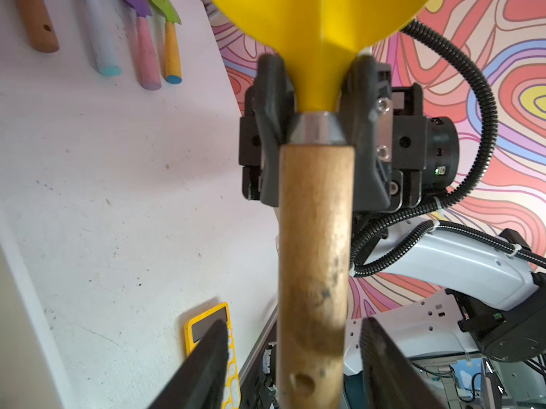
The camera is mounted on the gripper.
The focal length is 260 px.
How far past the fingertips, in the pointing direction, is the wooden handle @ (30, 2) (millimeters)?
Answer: 250
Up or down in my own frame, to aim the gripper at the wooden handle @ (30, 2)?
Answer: up
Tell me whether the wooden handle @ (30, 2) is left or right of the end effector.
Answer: left
